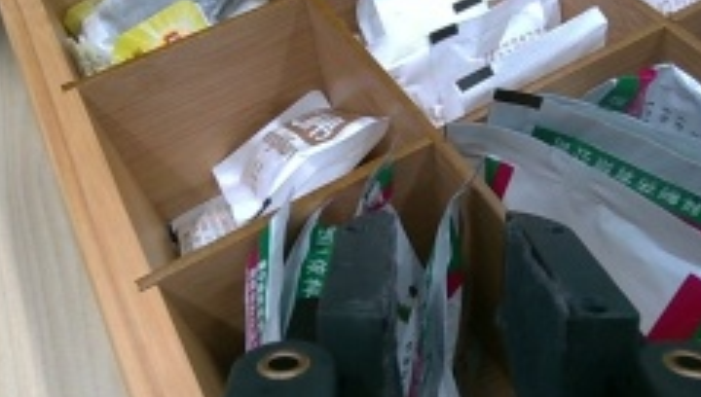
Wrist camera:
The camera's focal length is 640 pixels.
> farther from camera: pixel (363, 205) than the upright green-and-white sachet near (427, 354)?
yep
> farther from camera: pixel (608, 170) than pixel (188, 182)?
nope
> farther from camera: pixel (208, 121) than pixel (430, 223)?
yep
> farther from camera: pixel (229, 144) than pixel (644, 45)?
yep
